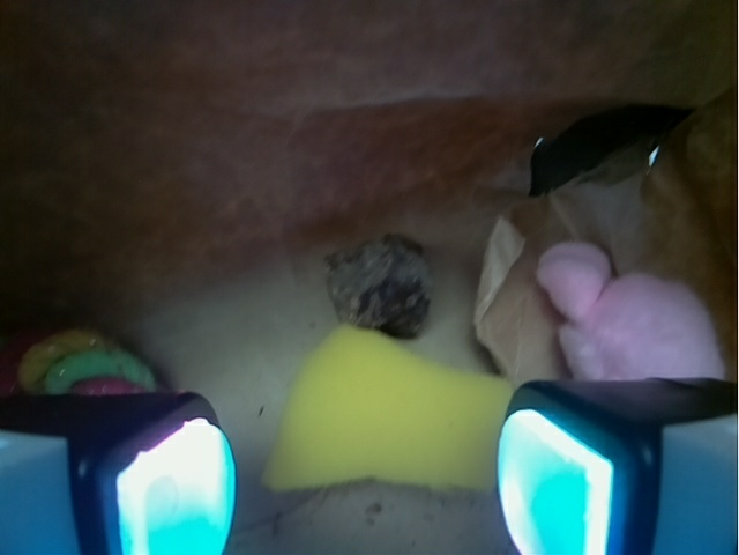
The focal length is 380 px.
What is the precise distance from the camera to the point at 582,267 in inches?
4.25

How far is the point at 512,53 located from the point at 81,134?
90 mm

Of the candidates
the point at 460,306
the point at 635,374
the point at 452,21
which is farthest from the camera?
the point at 460,306

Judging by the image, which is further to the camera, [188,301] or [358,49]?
[188,301]

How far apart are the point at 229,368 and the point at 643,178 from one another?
0.148m

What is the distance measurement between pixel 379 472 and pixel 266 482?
0.044 m

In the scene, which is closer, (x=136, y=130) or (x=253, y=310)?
(x=136, y=130)

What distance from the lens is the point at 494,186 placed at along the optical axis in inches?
5.46

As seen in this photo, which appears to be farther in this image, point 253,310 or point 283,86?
point 253,310

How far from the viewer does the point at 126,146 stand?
0.281 ft

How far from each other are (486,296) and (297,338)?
63mm

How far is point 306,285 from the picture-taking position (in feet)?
0.450

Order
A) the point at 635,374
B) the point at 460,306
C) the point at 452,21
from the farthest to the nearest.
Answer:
the point at 460,306 > the point at 635,374 > the point at 452,21

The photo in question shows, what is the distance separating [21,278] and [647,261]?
0.192m

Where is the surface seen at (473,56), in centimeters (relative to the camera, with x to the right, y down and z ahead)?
(2.3, -4.3, 7.0)

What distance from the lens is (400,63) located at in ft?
0.240

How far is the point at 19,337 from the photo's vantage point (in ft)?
0.352

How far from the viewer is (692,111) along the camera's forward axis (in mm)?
84

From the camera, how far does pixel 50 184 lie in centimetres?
8.6

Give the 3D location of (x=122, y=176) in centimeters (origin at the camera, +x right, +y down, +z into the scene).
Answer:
(-5.7, -2.7, 9.2)

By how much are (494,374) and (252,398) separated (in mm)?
79

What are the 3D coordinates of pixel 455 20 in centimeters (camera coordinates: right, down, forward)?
(1.8, -4.5, 6.3)

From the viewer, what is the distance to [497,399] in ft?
0.299
